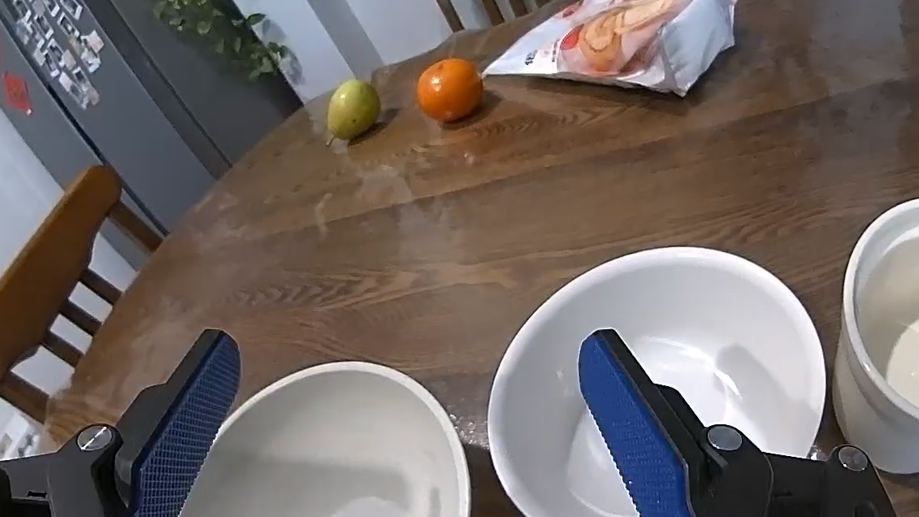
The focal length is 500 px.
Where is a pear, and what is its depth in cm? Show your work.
Location: (353, 106)
Edge pixels: (351, 142), (356, 79)
Apparent span = √((356 - 351)² + (142 - 79)²) = 63 px
Physical span ≈ 6.9 cm
Depth = focal length × physical span / apparent span = 500 × 6.9 / 63 = 54.8 cm
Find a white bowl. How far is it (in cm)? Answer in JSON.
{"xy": [700, 358], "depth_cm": 17.4}
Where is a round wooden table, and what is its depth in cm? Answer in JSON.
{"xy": [741, 163], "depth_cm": 24.7}
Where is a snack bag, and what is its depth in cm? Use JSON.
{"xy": [627, 41], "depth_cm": 31.5}
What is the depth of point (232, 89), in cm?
140.1
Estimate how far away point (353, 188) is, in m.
0.459
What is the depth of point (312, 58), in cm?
149.2
